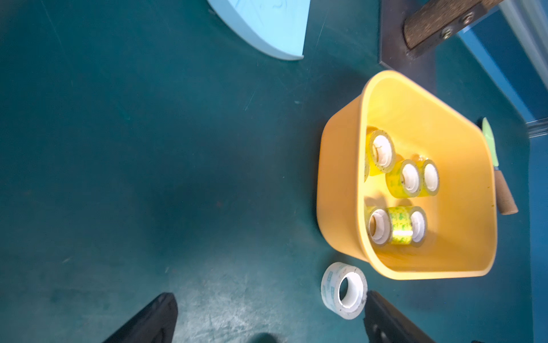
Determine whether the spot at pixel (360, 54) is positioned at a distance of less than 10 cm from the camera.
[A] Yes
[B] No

[B]

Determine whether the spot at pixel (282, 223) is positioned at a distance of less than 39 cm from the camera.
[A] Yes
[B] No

[A]

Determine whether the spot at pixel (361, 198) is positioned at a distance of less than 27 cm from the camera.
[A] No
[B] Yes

[B]

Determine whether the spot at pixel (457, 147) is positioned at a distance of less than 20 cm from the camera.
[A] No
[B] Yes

[A]

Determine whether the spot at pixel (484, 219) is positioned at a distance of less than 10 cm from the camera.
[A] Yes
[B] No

[B]

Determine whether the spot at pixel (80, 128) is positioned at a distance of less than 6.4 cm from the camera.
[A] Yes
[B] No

[B]

